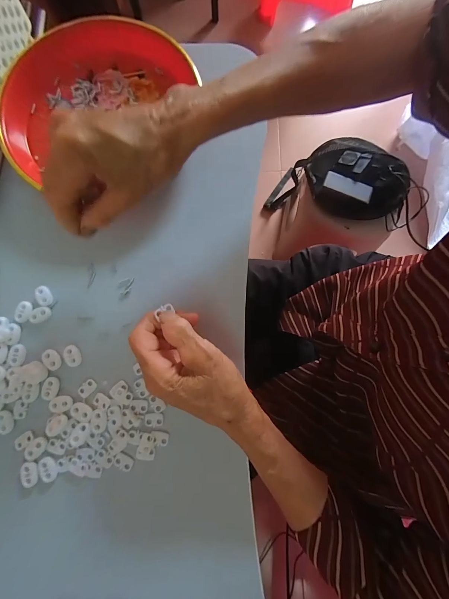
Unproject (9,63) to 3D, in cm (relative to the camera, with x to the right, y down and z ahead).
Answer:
(-24.0, -26.2, 29.3)

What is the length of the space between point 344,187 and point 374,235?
0.169 m

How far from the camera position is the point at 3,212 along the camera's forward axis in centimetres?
29.3

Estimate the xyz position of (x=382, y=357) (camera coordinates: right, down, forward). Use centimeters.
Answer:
(15.0, 5.5, 24.9)

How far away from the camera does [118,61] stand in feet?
1.015

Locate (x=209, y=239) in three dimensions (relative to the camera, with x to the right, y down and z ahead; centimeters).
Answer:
(-1.8, -6.9, 30.3)

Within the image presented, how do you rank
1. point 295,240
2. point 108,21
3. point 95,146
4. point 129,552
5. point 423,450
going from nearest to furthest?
point 95,146, point 423,450, point 129,552, point 108,21, point 295,240

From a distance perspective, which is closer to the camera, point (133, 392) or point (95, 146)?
point (95, 146)

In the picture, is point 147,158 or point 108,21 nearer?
point 147,158

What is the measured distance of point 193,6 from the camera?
4.056 feet

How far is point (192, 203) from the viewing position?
11.48 inches

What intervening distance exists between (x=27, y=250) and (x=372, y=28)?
0.368 metres

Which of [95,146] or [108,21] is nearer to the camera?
[95,146]

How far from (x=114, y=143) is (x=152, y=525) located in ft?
1.166

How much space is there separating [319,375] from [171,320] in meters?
0.242

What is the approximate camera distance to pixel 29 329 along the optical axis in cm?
27.4

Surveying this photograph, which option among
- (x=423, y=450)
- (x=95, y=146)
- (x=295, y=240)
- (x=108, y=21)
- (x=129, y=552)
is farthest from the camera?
(x=295, y=240)

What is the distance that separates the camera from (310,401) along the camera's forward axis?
36.5 cm

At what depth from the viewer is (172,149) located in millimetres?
188

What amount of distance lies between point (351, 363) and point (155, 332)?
8.79 inches

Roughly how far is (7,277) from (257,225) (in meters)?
0.889

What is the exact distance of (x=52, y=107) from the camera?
30.5 cm

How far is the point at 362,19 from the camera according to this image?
195mm
